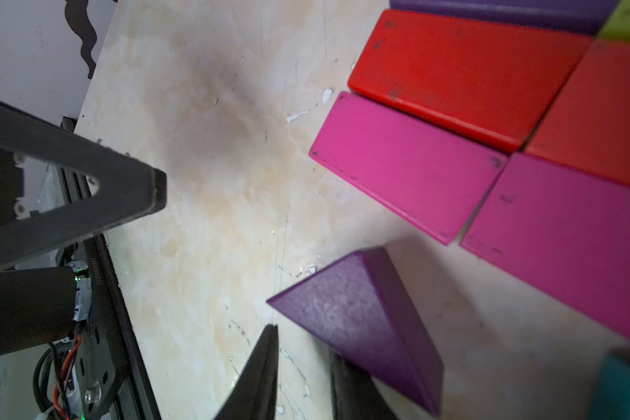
fingertip-to-pink wooden block near 427,174 lateral offset:
right 0.040 meters
TCP lateral offset to the purple triangle:
right 0.014 meters
the red block near 476,76 side-to-side offset from the jaws:
right 0.053 meters
